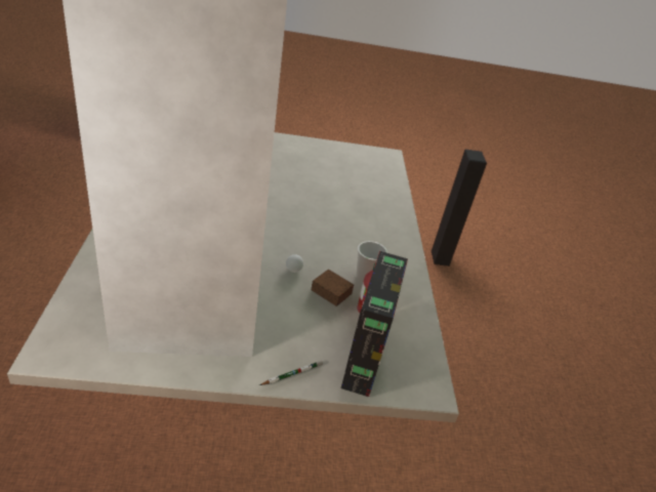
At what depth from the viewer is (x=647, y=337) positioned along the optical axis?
2.434 meters

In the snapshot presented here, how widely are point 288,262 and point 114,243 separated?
17.47 inches

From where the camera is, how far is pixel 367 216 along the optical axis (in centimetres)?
147.3

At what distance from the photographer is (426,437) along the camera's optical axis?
1.860 metres

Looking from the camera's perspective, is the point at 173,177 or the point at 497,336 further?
the point at 497,336

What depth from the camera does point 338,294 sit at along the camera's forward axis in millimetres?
1168

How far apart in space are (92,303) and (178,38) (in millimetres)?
614

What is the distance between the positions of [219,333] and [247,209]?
0.900 ft

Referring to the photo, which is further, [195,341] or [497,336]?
[497,336]

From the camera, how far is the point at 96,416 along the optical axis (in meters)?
1.747

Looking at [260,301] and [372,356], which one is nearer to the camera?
[372,356]

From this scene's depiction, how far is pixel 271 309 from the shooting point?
1.147 m

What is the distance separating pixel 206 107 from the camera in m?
0.733

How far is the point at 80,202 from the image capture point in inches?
102.46

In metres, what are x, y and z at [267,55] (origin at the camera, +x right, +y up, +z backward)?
(-0.077, 0.238, -0.697)

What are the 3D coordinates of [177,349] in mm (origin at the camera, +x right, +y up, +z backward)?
(-273, -187, -1012)

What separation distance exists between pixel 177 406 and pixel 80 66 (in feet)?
4.474

